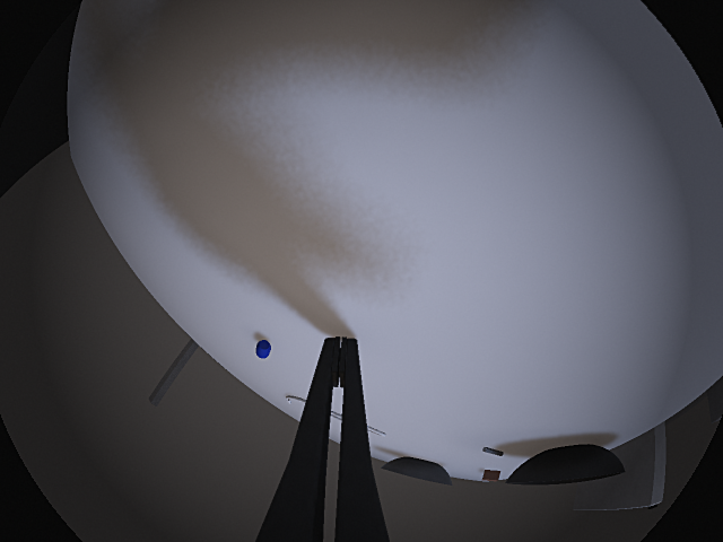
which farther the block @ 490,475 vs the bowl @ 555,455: block
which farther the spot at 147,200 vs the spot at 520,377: spot at 147,200
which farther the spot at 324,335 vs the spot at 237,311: spot at 237,311
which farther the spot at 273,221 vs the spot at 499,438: spot at 499,438
